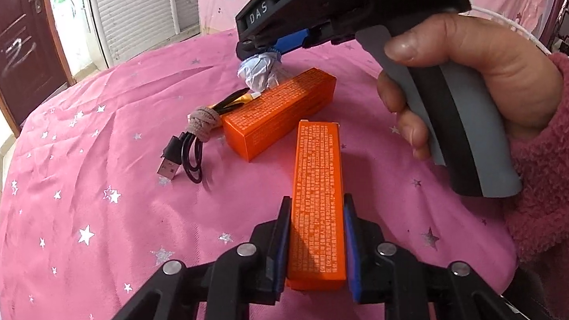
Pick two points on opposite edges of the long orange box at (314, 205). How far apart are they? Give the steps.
True size ≈ 2.4 cm
Edge pixels: (291, 204), (344, 208)
Size in the image = √((344 − 291)² + (208 − 204)²) = 53 px
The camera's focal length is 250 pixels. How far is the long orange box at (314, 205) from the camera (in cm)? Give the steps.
Distance from the camera = focal length × true size ÷ size in the image = 250 × 2.4 ÷ 53 = 11.3 cm
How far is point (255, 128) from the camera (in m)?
0.14
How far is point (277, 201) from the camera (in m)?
0.14
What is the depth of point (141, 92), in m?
0.19
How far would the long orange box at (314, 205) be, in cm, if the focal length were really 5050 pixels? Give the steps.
Distance from the camera = focal length × true size ÷ size in the image = 5050 × 2.4 ÷ 53 = 228.7 cm
